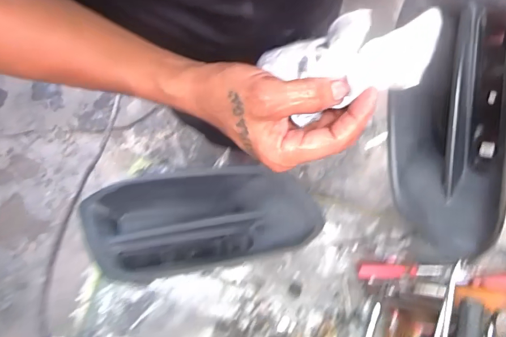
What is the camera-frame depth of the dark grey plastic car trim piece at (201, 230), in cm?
50.6
